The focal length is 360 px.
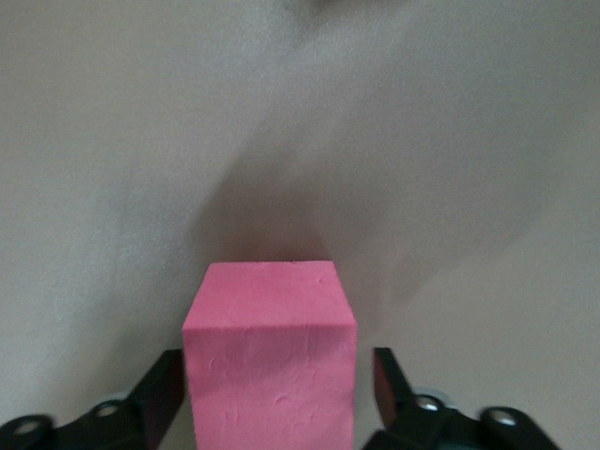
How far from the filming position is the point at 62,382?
0.191 m

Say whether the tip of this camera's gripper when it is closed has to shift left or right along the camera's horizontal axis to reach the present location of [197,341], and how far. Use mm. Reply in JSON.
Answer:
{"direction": "left", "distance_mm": 23}

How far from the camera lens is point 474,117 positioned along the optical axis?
16.2 cm

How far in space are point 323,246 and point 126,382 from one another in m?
0.130

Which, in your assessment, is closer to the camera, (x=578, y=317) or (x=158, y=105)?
(x=158, y=105)

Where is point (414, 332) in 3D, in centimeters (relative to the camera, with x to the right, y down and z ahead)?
(6.0, 5.6, 19.3)

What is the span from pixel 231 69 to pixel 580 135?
0.161m

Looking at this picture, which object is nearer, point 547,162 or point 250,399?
point 250,399

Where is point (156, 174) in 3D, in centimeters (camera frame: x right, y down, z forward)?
(-6.5, -2.3, 16.2)

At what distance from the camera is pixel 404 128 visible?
0.162m

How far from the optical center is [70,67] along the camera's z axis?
0.485 feet

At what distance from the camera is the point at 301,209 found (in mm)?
170

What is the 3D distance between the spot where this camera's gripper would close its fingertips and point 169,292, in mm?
63

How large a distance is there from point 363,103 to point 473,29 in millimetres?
55

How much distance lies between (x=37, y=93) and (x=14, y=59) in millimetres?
14

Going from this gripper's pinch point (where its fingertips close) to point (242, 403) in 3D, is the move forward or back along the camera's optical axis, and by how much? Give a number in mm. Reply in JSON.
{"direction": "back", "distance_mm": 42}

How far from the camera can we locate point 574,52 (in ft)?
0.513

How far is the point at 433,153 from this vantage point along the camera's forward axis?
6.51 inches

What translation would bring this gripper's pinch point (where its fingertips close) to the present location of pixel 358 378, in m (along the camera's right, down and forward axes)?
(0.042, 0.024, 0.036)

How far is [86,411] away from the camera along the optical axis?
197 mm

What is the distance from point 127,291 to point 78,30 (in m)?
0.116

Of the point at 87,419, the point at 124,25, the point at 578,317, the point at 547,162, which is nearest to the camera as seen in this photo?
the point at 87,419

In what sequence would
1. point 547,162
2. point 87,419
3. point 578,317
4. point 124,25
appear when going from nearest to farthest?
point 87,419 → point 124,25 → point 547,162 → point 578,317

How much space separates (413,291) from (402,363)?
4.4 cm

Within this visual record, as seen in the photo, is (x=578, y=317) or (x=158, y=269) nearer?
(x=158, y=269)

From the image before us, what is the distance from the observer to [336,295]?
0.135m

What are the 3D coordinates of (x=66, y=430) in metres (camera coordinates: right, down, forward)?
(-0.069, 0.060, 0.105)
